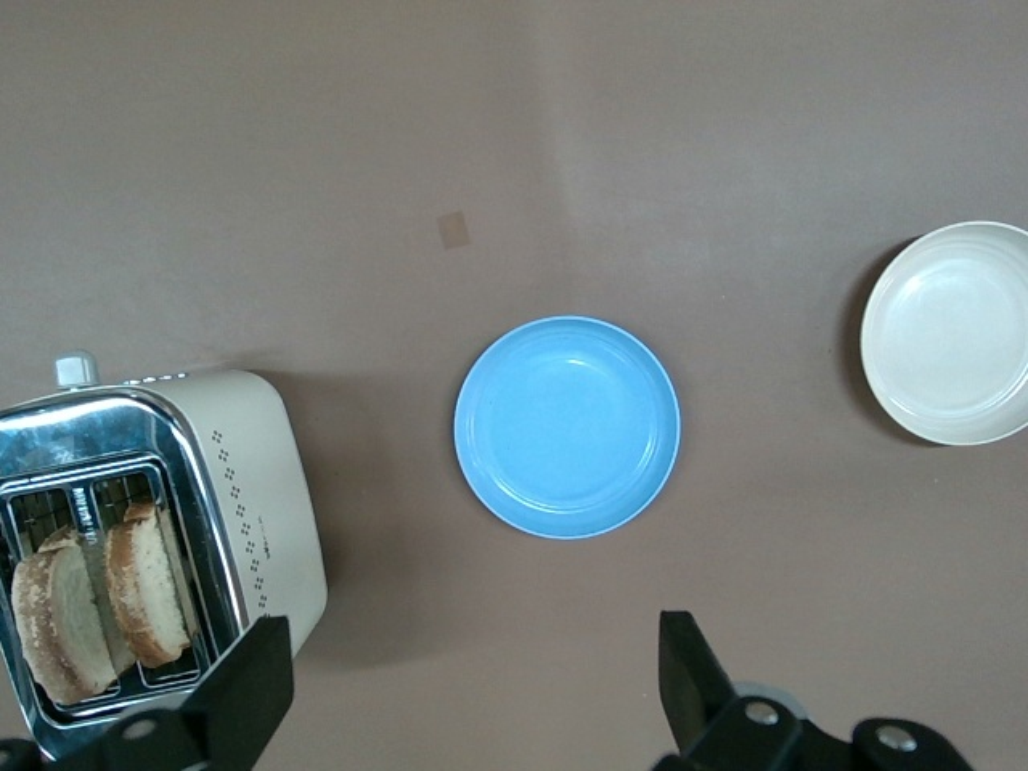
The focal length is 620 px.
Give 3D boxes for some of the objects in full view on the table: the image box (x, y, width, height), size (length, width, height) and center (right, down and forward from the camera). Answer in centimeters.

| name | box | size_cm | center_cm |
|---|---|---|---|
| blue plate | [455, 316, 226, 222] | [19.6, 19.4, 1.7] | [4.9, 3.9, 56.3] |

